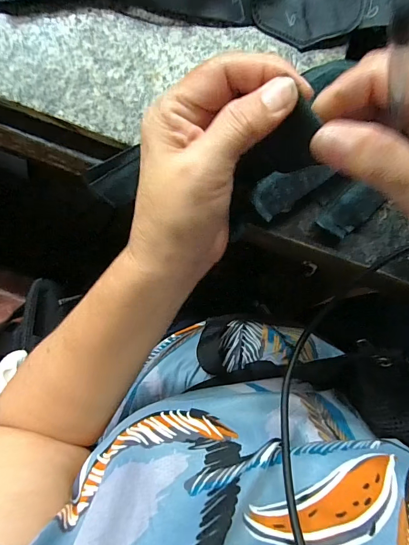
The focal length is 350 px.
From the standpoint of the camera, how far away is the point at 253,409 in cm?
26.2

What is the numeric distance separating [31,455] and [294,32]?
36.8 centimetres

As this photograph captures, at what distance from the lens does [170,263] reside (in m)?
0.186

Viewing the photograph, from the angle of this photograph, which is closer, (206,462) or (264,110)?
(264,110)

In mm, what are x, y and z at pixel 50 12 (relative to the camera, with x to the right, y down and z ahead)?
(-117, -198, 272)

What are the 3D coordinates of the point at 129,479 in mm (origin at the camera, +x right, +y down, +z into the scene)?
(-41, 113, 186)

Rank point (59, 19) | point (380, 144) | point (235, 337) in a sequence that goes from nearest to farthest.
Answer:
point (380, 144) → point (59, 19) → point (235, 337)

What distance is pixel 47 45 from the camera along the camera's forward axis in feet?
0.891

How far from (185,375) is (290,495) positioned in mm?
179

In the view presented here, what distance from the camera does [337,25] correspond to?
0.279m

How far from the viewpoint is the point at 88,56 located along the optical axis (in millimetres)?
273

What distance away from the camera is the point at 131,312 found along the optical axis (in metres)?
0.207

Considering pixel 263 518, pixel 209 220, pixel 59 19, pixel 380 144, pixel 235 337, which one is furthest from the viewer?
pixel 235 337

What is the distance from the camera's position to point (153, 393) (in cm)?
35.2

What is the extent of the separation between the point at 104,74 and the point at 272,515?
1.072 ft

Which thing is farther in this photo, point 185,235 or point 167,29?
point 167,29

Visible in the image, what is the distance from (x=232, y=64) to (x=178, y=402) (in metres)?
0.209

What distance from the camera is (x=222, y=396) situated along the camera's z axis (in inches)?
10.39

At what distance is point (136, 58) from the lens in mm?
276

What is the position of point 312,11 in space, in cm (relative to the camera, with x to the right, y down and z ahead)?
(8.6, -20.7, 27.9)

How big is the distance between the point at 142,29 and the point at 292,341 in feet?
1.024

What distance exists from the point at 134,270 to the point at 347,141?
0.407ft

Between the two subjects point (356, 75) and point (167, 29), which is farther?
point (167, 29)
